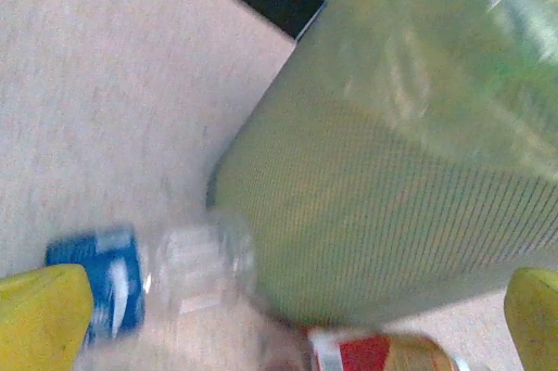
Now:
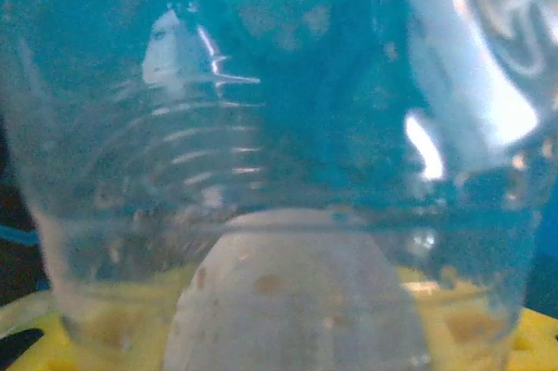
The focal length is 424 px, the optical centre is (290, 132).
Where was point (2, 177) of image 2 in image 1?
out of view
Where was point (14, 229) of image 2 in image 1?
out of view
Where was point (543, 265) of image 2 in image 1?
out of view
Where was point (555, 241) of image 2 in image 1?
out of view
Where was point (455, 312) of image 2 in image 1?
on the gripper
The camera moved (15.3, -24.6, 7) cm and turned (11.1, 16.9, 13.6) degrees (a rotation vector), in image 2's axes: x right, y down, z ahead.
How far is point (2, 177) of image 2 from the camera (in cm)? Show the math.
In image 1: out of view, so can't triangulate
Depth by eye ≈ 43.2 cm
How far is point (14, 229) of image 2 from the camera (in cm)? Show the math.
In image 1: out of view, so can't triangulate
Depth by eye ≈ 46.3 cm
